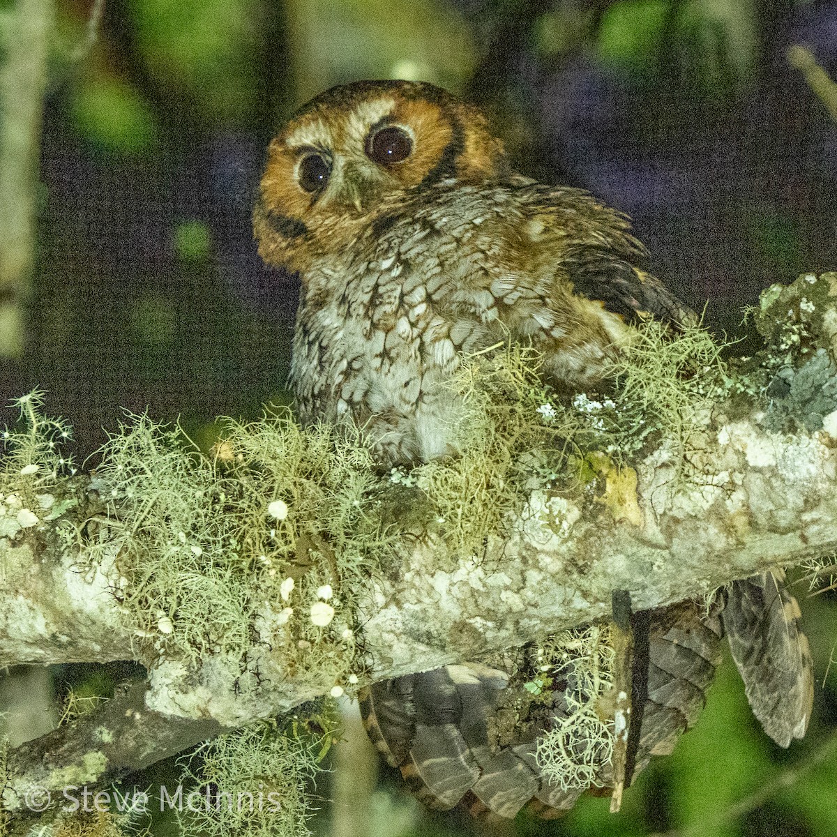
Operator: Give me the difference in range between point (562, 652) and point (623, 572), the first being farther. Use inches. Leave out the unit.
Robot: 1.9
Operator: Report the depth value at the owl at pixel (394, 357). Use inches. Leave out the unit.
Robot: 13.7
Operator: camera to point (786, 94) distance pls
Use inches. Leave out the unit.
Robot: 13.8
